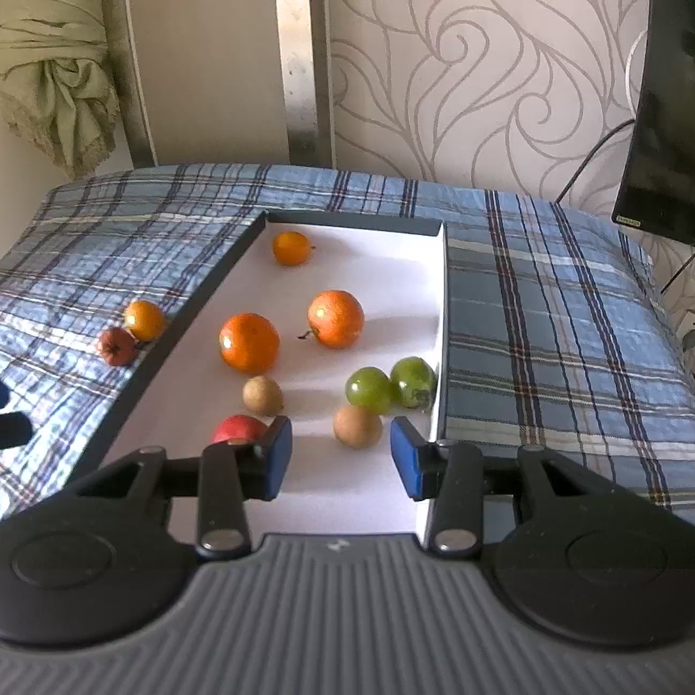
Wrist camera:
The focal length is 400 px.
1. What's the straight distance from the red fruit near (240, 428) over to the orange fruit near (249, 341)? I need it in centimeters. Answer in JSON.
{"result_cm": 6.8}
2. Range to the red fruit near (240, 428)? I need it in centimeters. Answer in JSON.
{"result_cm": 19.2}
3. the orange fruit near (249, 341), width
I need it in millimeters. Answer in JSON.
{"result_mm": 40}
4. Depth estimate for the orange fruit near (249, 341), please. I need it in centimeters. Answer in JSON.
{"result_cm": 24.5}
